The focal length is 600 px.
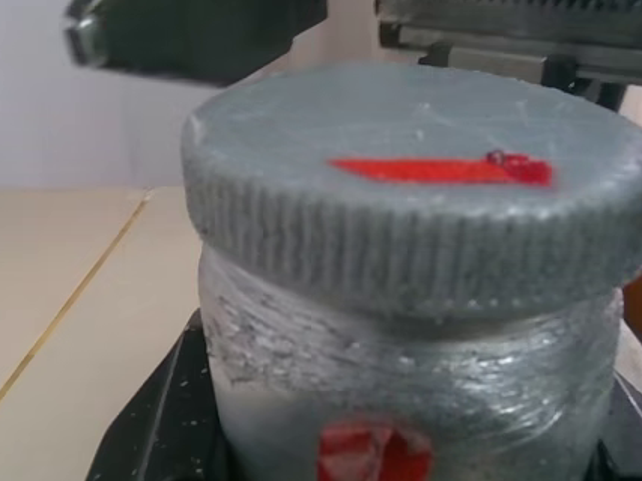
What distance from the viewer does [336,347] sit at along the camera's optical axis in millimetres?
53

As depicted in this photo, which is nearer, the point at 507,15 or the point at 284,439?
the point at 284,439

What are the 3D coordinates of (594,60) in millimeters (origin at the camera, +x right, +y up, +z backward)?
(47, 31, -105)

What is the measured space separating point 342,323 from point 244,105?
0.094 ft

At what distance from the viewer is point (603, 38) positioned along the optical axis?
0.103m

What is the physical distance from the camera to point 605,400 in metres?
0.060

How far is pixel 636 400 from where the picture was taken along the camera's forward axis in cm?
6.9

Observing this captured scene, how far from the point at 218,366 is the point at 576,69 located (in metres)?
0.084

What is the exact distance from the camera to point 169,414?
63mm

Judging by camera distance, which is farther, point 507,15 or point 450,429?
point 507,15

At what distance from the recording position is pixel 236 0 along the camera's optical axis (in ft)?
0.280

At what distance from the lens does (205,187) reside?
5.4cm

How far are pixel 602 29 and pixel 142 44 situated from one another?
7.7 centimetres

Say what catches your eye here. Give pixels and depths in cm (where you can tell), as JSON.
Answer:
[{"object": "lid", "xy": [424, 203]}, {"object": "jar", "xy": [409, 405], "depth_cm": 5.2}]

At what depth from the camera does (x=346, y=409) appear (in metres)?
0.053

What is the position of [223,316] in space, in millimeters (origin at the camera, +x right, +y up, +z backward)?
(-10, -7, -58)
